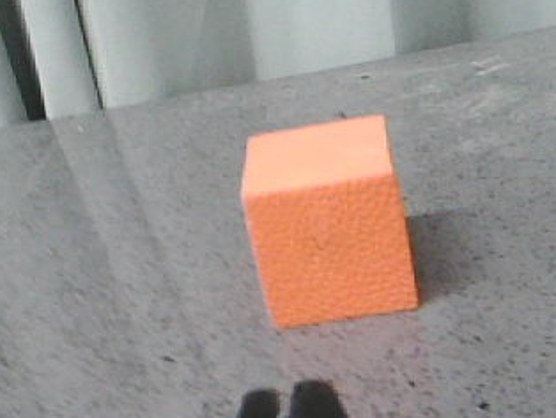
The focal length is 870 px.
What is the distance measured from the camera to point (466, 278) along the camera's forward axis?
35.7cm

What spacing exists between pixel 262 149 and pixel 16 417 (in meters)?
0.142

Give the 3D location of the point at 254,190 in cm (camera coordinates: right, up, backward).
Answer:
(-0.9, 0.7, -32.8)

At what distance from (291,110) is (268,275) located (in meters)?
0.268

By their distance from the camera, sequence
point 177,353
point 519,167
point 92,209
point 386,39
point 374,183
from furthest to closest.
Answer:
1. point 386,39
2. point 92,209
3. point 519,167
4. point 177,353
5. point 374,183

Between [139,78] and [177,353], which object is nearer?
[177,353]

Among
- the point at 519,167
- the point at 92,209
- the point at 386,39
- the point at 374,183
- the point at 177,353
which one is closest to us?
the point at 374,183

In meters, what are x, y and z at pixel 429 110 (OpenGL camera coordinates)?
(0.094, 0.061, -0.540)

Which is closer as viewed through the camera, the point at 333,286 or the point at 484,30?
the point at 333,286

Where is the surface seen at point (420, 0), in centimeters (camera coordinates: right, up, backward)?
(10.6, 15.5, -65.0)

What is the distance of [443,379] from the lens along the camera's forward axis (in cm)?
30.0

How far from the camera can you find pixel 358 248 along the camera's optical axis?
334 mm

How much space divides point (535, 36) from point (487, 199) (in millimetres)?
267

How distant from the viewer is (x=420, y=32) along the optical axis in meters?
0.660

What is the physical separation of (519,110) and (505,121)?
1.6 centimetres

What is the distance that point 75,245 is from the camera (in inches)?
18.21

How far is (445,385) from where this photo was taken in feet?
0.978

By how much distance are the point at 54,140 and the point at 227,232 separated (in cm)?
24.1

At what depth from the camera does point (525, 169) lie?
0.438 meters

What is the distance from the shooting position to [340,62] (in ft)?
2.186

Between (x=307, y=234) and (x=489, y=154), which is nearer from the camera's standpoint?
(x=307, y=234)

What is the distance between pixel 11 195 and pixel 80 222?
82 millimetres

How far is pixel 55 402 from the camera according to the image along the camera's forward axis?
33.3 centimetres
